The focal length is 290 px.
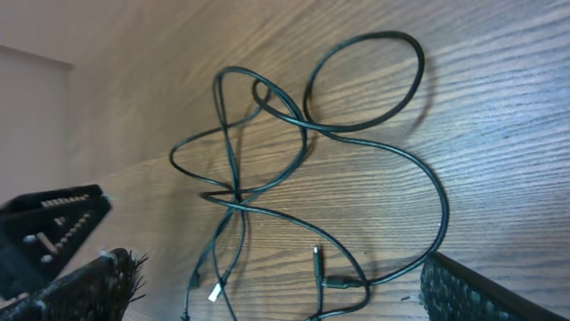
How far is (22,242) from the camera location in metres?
0.220

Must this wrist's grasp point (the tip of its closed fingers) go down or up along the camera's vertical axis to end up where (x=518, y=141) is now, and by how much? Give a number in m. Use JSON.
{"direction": "up", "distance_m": 0.047}

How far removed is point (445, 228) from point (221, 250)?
0.281m

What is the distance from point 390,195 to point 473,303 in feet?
0.621

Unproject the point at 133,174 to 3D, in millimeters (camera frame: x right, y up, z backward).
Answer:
(-300, -31, -579)

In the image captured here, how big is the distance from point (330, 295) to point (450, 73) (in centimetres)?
22.8

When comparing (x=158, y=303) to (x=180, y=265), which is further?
(x=158, y=303)

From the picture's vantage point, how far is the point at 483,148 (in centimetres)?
21.3

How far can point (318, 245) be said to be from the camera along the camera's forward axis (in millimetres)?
298

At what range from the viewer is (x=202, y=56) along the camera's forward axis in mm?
447

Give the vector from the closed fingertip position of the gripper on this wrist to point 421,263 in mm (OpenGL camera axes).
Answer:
(114, -51, -140)

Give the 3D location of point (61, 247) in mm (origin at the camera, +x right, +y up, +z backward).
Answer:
(-187, -75, -241)

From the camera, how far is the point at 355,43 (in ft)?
0.927

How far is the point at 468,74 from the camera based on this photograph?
221 mm

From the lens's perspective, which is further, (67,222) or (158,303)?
(158,303)

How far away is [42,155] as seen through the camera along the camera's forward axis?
84.6 centimetres

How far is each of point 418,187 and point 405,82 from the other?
0.091 metres

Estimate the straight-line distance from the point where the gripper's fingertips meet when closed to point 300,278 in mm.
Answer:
236

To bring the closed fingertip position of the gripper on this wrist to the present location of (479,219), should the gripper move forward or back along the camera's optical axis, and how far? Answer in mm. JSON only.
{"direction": "forward", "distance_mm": 117}

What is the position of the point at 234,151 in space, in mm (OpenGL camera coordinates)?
(-64, 10, -388)

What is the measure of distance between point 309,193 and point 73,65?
94.8 centimetres

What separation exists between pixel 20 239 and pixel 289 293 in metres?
0.246

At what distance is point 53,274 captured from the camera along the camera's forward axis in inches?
9.22

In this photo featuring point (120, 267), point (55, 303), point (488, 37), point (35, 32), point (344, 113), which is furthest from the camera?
point (35, 32)

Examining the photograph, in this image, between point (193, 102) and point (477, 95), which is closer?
point (477, 95)

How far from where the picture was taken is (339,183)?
28.6 cm

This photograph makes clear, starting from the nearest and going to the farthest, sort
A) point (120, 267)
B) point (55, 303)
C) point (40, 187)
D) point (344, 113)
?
point (55, 303)
point (120, 267)
point (344, 113)
point (40, 187)
